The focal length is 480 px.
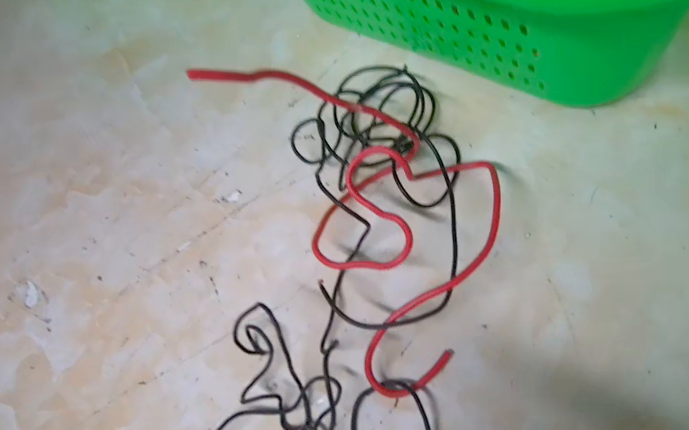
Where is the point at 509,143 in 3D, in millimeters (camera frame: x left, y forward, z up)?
(-78, 214, 31)

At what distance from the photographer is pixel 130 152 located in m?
0.302

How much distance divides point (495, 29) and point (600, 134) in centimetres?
6.7

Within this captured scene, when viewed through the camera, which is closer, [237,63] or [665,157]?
[665,157]

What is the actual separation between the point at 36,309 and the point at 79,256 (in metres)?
0.032

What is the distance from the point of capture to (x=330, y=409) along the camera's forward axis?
179mm

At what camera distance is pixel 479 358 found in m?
0.178

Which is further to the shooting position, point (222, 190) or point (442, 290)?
point (222, 190)

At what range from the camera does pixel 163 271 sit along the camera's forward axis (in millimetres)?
255

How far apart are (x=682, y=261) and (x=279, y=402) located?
16.8 centimetres

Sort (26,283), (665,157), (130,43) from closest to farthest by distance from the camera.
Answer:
(665,157) < (26,283) < (130,43)

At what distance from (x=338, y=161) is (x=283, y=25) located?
0.106 metres

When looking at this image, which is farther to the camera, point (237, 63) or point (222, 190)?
point (237, 63)

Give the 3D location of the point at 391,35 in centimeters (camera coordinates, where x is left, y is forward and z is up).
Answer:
(-2.7, 24.9, 8.6)

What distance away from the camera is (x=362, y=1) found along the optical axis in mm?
231

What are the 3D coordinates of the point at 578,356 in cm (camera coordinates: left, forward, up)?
(-8.9, 16.4, -5.0)

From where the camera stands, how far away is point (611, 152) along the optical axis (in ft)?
0.635

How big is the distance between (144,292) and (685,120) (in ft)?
0.864

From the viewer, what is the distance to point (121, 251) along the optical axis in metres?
0.270

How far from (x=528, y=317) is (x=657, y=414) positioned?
5.4 cm

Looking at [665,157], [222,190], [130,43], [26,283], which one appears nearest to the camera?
[665,157]

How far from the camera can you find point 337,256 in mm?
222

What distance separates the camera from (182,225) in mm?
263
